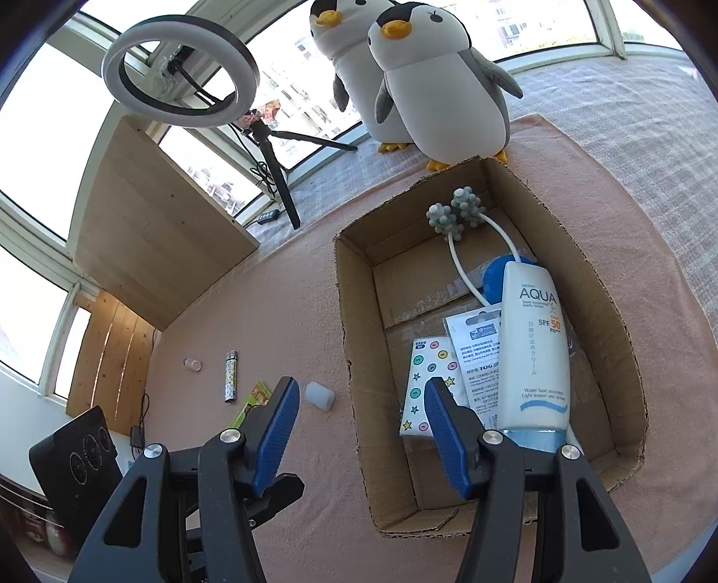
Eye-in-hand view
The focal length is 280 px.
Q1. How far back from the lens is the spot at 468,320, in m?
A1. 0.186 m

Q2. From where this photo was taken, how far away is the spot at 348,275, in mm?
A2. 248 mm

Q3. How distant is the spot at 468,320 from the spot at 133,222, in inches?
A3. 25.8 in

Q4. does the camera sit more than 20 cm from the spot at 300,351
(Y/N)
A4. Y

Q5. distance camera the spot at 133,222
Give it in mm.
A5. 432 mm

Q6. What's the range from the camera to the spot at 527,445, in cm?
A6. 10.8 cm

